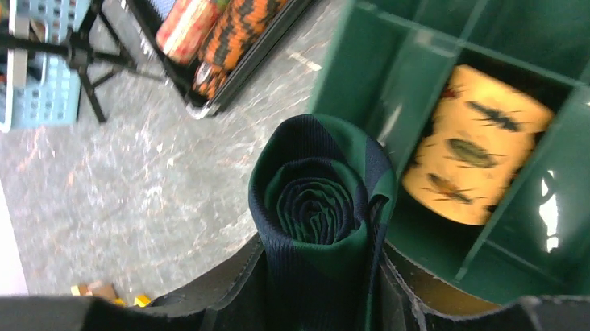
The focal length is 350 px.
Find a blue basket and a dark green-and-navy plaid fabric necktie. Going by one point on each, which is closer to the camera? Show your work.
Blue basket: pixel (34, 105), depth ≈ 43.9 cm
Dark green-and-navy plaid fabric necktie: pixel (323, 179), depth ≈ 13.8 cm
Comparison: 13.8 < 43.9
Closer to the camera: dark green-and-navy plaid fabric necktie
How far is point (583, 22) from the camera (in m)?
0.205
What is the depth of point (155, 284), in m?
0.469
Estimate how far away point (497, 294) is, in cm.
19.8
